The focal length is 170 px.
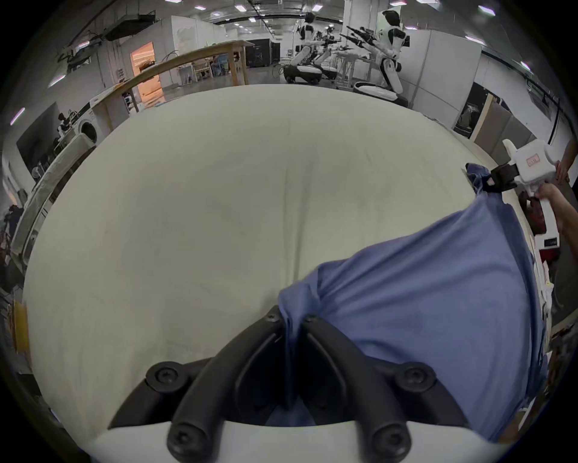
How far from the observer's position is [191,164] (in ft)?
0.625

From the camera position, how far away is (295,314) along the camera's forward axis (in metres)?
0.096

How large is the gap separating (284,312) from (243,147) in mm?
206

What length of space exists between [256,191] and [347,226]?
9.0 cm

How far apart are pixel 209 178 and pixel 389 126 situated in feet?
1.286

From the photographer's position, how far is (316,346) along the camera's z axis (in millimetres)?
71

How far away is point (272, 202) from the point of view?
0.153m

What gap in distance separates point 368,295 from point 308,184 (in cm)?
11.6

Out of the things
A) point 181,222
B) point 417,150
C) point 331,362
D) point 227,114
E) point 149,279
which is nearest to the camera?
point 331,362

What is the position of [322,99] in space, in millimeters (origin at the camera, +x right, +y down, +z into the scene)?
(91, -366, 376)

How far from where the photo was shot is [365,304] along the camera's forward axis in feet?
0.365

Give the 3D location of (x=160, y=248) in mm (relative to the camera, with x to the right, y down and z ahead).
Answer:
(-115, 14, 124)

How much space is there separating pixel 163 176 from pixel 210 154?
0.071 meters

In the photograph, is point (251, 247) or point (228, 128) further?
point (228, 128)

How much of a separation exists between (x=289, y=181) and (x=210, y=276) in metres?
0.116

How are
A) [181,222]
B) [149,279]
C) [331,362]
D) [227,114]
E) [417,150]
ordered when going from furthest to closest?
[227,114] → [417,150] → [181,222] → [149,279] → [331,362]

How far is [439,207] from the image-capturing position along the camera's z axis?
0.163 m

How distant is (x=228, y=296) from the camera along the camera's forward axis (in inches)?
4.17

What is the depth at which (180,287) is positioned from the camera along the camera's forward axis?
107 millimetres

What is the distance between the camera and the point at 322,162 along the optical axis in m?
0.190

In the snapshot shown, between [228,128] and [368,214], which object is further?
[228,128]

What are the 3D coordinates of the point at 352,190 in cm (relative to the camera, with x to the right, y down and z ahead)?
(6.6, -4.3, 16.6)

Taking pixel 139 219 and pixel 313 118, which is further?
pixel 313 118
